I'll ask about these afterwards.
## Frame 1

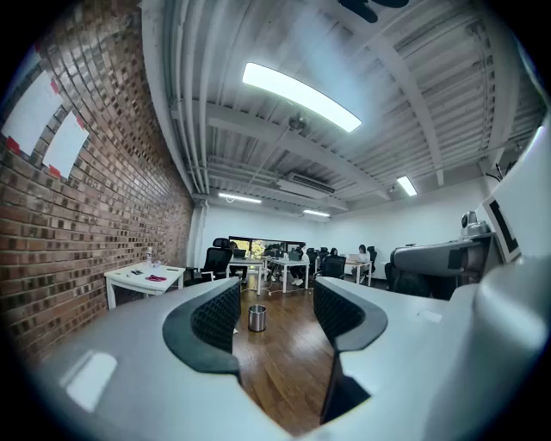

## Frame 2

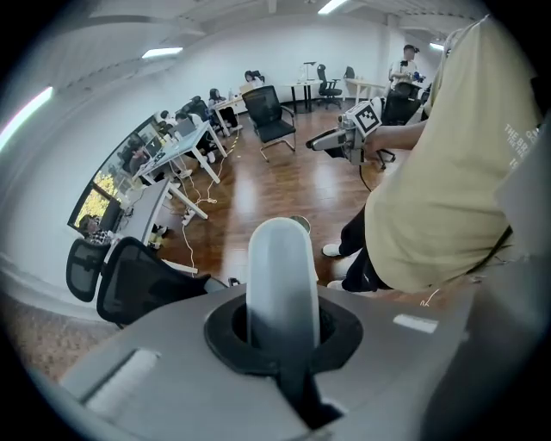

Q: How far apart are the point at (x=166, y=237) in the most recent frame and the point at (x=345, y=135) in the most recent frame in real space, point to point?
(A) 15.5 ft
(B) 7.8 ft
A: B
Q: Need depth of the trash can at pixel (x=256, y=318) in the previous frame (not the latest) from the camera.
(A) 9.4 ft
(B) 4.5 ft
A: B
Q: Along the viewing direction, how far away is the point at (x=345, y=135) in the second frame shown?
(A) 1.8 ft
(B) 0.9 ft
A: B
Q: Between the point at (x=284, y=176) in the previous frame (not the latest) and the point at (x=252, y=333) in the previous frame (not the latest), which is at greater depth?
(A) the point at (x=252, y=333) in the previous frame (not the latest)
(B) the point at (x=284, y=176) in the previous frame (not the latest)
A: B
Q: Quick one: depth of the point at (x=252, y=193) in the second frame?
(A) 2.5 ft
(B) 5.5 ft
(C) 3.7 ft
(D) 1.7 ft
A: B
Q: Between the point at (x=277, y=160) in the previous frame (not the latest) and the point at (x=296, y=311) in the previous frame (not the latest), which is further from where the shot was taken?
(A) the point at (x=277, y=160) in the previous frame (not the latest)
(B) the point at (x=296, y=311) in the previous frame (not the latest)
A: A
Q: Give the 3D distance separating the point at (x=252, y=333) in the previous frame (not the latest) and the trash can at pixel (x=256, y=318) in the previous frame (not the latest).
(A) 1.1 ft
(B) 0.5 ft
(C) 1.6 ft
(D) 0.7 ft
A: D
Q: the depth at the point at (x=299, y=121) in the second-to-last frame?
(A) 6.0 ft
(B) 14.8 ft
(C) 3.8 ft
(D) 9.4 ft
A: C
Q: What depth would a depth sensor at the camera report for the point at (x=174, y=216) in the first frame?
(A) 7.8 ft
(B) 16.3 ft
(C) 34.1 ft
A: A
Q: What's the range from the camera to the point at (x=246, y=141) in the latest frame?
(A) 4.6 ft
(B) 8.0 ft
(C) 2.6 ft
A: B
